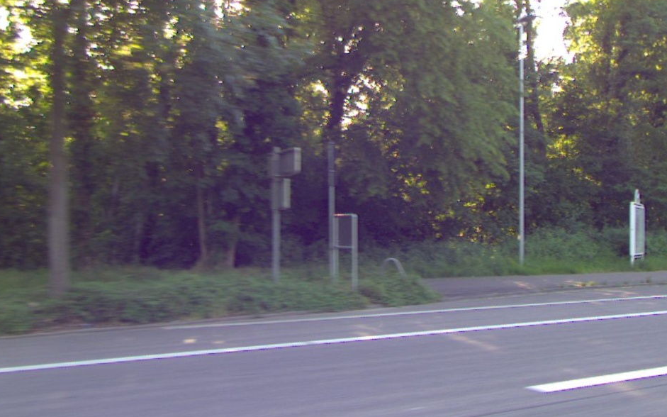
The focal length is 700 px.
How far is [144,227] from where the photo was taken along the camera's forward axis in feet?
78.9

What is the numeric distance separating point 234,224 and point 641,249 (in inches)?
706

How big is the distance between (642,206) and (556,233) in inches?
291

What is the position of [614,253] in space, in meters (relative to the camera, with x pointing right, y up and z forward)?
(11.06, -1.68, 27.32)

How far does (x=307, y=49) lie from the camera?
1124 centimetres

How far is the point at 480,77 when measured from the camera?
77.7 feet

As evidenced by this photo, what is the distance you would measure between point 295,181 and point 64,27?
15057 millimetres

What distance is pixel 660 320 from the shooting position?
10603 mm

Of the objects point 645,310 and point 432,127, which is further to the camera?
point 432,127

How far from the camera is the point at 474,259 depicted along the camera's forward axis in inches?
912

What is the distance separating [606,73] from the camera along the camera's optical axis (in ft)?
108

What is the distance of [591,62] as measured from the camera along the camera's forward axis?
35399 mm

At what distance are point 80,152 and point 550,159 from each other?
22954mm

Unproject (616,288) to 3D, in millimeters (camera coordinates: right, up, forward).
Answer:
(7068, -1931, 17367)

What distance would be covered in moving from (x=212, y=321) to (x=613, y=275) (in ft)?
46.5

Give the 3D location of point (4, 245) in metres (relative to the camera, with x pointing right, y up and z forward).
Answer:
(-8.50, -0.90, 18.08)

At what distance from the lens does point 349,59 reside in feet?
65.0

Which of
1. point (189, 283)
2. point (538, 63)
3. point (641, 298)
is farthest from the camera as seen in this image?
point (538, 63)

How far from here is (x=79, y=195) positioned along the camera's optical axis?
63.4 feet

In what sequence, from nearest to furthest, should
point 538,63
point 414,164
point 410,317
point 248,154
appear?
point 410,317
point 248,154
point 414,164
point 538,63

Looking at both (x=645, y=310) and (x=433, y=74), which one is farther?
(x=433, y=74)

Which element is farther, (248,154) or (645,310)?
(248,154)

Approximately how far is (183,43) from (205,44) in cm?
78
